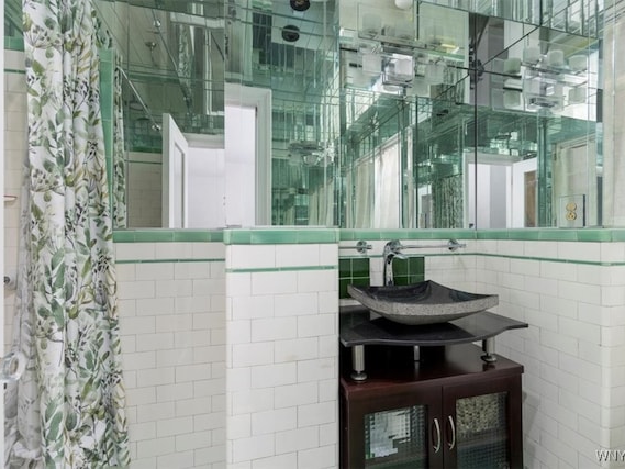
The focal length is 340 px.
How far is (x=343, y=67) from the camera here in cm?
184

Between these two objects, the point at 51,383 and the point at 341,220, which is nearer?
the point at 51,383

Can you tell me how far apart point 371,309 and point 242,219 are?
63 cm

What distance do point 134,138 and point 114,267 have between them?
2.10 feet

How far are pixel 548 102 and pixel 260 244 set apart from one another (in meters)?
1.77

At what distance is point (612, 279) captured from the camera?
1.33 m

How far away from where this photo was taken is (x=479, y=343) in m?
1.77

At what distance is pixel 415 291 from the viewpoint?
175cm

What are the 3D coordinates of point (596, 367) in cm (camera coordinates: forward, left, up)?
(137, -114, -53)

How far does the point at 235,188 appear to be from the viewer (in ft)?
4.27

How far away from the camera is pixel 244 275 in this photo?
1.23m

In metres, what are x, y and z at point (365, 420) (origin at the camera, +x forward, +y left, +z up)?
(1.30, -0.20, -0.71)

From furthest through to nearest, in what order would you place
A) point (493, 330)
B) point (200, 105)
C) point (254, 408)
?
point (200, 105)
point (493, 330)
point (254, 408)

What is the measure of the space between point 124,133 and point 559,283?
2.16 m

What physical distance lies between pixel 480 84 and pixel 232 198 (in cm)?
167

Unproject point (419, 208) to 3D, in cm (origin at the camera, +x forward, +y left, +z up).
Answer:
(192, -60, 15)

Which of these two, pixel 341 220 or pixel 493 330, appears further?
pixel 341 220

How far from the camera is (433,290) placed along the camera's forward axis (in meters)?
1.76

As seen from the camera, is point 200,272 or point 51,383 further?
point 200,272

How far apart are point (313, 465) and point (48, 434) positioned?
3.28ft

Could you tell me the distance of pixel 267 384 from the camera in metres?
1.26

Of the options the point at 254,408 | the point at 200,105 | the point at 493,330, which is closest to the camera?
the point at 254,408

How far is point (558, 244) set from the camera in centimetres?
153
